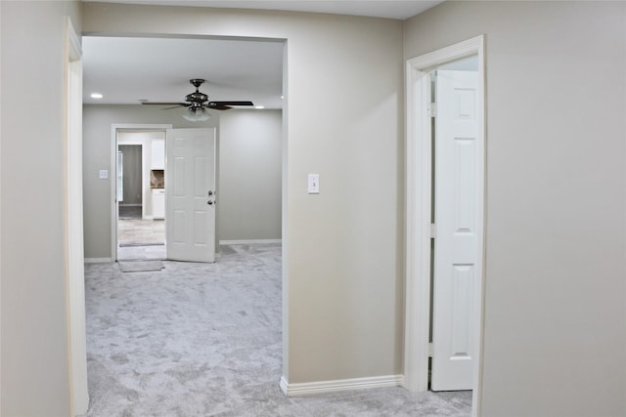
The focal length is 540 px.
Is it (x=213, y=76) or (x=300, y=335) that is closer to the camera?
(x=300, y=335)

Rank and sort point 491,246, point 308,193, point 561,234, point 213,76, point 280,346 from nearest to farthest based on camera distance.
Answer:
1. point 561,234
2. point 491,246
3. point 308,193
4. point 280,346
5. point 213,76

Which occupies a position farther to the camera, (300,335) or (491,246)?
(300,335)

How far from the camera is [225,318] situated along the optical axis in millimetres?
5031

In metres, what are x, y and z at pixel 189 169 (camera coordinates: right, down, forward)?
(-1.89, -0.60, 8.25)

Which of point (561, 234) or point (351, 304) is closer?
point (561, 234)

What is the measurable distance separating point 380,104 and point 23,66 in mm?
2209

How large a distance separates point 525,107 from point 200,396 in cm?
242

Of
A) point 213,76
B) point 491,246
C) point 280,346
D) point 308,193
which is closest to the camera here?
point 491,246

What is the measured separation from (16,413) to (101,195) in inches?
289

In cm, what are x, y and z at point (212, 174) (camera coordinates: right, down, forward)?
(-152, -52, 819)

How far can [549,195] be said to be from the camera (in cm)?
220

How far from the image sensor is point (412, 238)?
3.32 m

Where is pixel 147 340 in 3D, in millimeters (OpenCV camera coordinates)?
(-1333, 1062, 4352)

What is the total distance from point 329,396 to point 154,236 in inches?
339

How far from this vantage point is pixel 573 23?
2074 millimetres

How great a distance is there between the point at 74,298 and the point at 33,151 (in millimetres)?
1527

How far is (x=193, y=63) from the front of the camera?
5.50 meters

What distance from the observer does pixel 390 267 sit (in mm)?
3402

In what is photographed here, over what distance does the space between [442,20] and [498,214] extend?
1152 mm

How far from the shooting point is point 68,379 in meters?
2.34

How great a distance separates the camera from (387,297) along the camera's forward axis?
3.41 meters

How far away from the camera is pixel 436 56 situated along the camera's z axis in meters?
3.01
